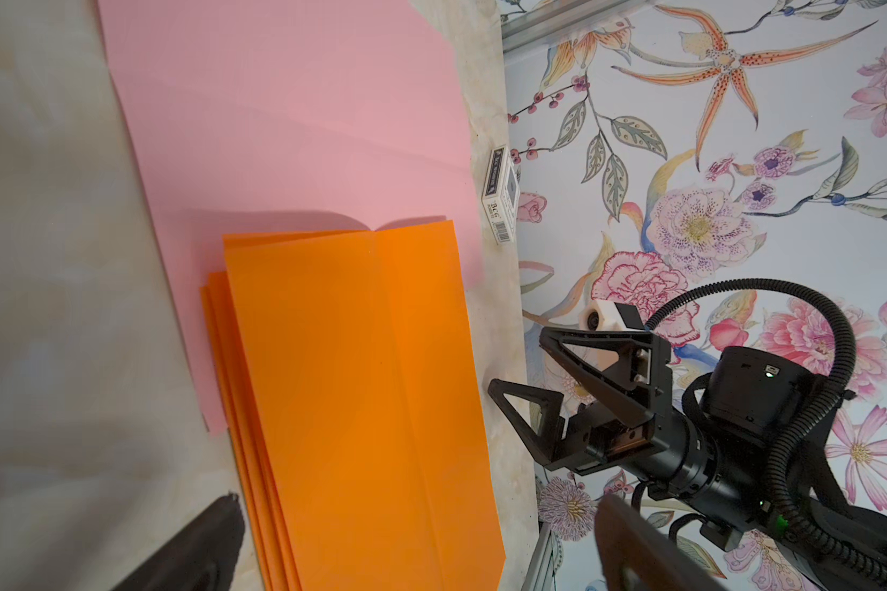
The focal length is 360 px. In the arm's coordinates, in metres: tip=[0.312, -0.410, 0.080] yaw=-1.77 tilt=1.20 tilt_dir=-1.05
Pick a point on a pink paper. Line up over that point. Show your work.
Pink paper: at (294, 105)
Where the gripper would land: (258, 488)
Error right in the image ≈ 0.002 m
Error up in the image ≈ 0.141 m
Image right, in the arm's axes = (cos(yaw), sin(yaw)) = (cos(-1.77), sin(-1.77)) = (-0.198, -0.980)
Image up, in the arm's axes = (-sin(yaw), cos(yaw)) = (0.980, -0.198)
Move = error right × image right + error up × image up = 0.002 × (-0.198, -0.980) + 0.141 × (0.980, -0.198) = (0.138, -0.030) m
Goal = tip + move = (0.312, -0.410) + (0.138, -0.030) = (0.450, -0.440) m
Distance to move = √(0.138² + (-0.030)²) = 0.141 m
Lined up before moving (within 0.02 m)? 0.141 ≥ 0.02, so no
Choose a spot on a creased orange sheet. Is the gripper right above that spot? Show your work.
Creased orange sheet: at (358, 440)
Where the gripper would land: (258, 488)
Error right in the image ≈ 0.049 m
Error up in the image ≈ 0.009 m
Image right, in the arm's axes = (cos(yaw), sin(yaw)) = (cos(-1.77), sin(-1.77)) = (-0.198, -0.980)
Image up, in the arm's axes = (-sin(yaw), cos(yaw)) = (0.980, -0.198)
Move = error right × image right + error up × image up = 0.049 × (-0.198, -0.980) + 0.009 × (0.980, -0.198) = (-0.001, -0.050) m
Goal = tip + move = (0.312, -0.410) + (-0.001, -0.050) = (0.311, -0.460) m
Distance to move = √((-0.001)² + (-0.050)²) = 0.050 m
Lined up (within 0.02 m)? 0.050 ≥ 0.02, so no
